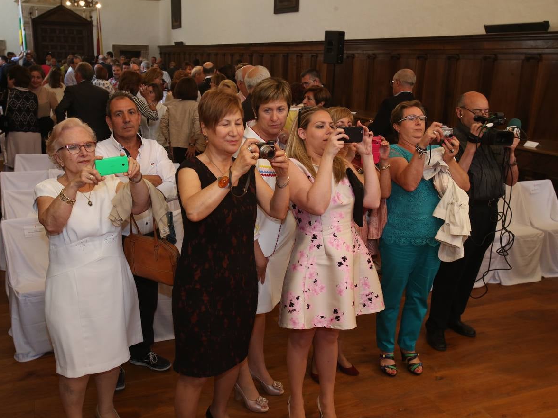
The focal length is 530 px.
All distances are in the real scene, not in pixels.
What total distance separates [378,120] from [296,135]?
3237 mm

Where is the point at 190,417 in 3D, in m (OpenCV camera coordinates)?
(-0.38, 0.89, 2.25)

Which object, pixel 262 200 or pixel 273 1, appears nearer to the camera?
pixel 262 200

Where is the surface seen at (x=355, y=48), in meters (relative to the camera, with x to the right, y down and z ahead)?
(1.47, -3.10, 10.23)

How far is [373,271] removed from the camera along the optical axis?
2661mm

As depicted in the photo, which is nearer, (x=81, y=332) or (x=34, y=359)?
(x=81, y=332)

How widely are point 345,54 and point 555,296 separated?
7283 millimetres

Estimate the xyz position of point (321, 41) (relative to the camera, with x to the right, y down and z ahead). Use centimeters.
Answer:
(91, -359, 1132)

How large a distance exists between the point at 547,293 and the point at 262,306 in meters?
2.92

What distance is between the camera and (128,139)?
115 inches

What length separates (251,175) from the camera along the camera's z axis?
2219 mm

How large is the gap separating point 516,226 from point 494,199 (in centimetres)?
170

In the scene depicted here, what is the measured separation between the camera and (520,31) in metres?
7.05

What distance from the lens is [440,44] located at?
8268mm

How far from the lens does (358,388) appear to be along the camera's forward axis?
10.0ft

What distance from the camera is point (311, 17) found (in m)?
11.9

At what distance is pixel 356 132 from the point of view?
239 cm

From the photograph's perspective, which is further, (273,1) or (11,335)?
(273,1)

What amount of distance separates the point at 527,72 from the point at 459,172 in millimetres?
4907

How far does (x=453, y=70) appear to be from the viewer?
8.17 metres

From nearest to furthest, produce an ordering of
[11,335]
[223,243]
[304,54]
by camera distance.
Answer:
[223,243]
[11,335]
[304,54]

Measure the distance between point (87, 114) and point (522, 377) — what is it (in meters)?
4.12

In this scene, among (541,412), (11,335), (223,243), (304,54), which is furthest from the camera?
(304,54)
